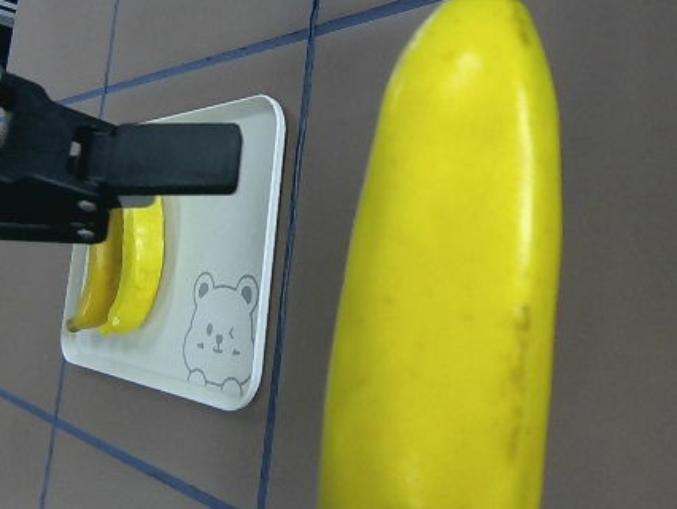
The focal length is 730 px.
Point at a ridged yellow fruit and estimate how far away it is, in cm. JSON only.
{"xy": [439, 371], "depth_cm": 12.3}
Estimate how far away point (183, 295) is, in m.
0.694
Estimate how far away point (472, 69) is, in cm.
13.9
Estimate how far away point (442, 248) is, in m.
0.129
